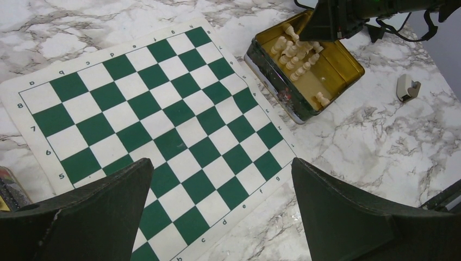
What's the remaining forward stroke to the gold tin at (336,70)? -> About 33.7 cm, forward only.
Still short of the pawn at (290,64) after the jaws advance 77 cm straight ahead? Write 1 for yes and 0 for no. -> 0
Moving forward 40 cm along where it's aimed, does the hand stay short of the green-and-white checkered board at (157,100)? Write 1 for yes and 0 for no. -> 0
